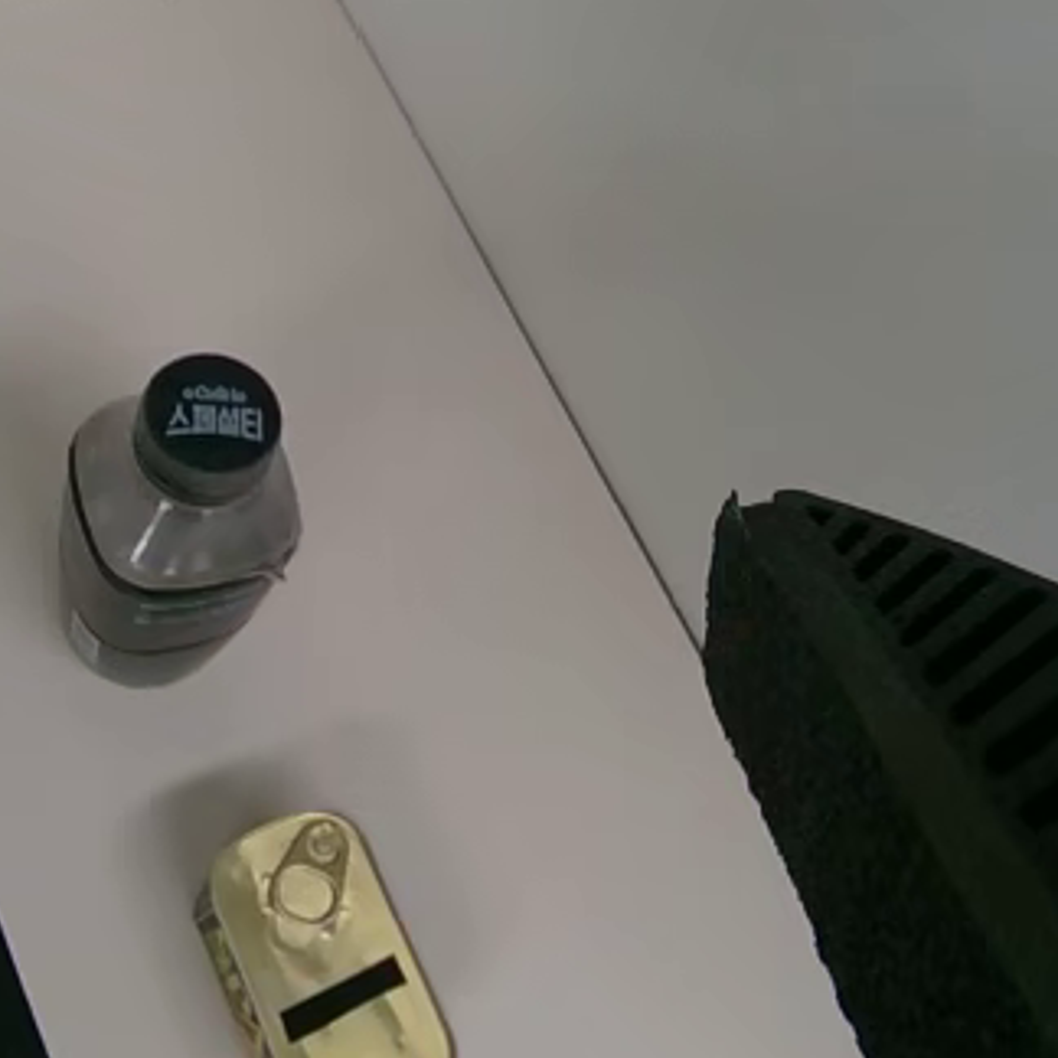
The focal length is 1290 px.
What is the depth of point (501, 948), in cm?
47.3
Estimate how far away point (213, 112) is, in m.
0.613
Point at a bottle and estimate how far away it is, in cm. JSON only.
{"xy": [171, 573], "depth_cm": 37.5}
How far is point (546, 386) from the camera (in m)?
0.594
